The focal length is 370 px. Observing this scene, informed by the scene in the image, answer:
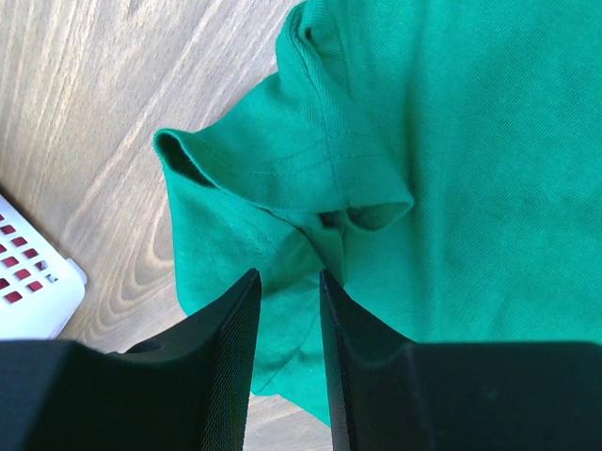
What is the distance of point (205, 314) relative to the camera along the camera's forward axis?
96 mm

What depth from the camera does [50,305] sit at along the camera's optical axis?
0.231 m

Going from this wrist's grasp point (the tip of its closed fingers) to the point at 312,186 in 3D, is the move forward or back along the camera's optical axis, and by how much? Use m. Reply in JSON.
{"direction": "back", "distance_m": 0.036}

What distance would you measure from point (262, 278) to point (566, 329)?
0.120m

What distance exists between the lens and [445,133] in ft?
0.403

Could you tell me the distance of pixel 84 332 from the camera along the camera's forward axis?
1.014 ft

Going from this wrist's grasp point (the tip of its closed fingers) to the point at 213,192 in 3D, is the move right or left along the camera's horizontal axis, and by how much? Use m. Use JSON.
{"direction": "left", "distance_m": 0.027}

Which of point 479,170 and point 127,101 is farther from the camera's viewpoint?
point 127,101

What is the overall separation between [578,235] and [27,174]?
29.8cm

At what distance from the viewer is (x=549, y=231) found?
0.409ft

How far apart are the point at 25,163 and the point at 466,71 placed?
25.8 centimetres

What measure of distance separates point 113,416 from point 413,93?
0.390 ft

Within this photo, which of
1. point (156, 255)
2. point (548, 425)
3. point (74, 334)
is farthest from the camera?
point (74, 334)

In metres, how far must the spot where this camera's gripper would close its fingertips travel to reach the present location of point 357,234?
0.034

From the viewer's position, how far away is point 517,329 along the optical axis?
0.478 ft

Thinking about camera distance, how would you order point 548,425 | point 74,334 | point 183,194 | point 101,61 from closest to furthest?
1. point 548,425
2. point 183,194
3. point 101,61
4. point 74,334

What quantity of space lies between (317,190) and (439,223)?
2.10 inches

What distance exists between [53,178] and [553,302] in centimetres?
27.4

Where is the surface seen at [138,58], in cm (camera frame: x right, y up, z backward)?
(-7.4, 7.7, -16.3)

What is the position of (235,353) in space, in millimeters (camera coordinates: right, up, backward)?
(-17, -30, -90)

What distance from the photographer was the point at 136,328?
0.888 ft

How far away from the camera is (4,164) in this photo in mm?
244

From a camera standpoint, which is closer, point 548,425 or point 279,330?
point 548,425

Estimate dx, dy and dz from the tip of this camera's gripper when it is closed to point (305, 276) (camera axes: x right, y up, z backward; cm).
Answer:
(0.7, -0.2, -1.2)

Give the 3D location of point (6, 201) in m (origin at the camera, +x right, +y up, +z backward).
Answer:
(-0.203, 0.019, -0.249)

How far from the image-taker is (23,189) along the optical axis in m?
0.248

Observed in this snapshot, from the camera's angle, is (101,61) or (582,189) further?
(101,61)
